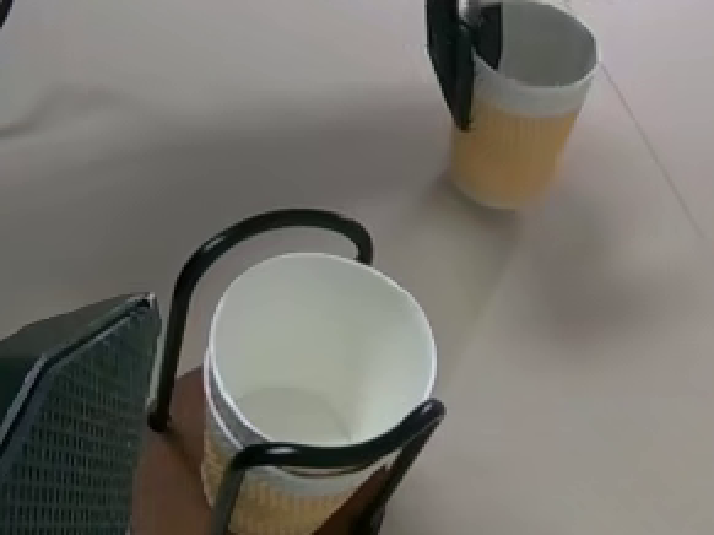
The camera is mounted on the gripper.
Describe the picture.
Two white-rimmed paper cups with tan ribbed sleeves are seen from above against a pale surface, the nearer one surrounded by a black wire frame and the farther one with a black object at its rim.
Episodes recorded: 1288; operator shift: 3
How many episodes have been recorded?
1288 episodes
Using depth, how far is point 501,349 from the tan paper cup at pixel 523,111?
113 mm or so.
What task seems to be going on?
Handling or moving paper cups
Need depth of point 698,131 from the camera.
It's roughly 592 mm from the lens.
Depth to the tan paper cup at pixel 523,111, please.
The camera is 438 mm from the tan paper cup at pixel 523,111.
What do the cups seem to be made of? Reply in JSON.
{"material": "paper"}
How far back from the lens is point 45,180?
About 447 mm.
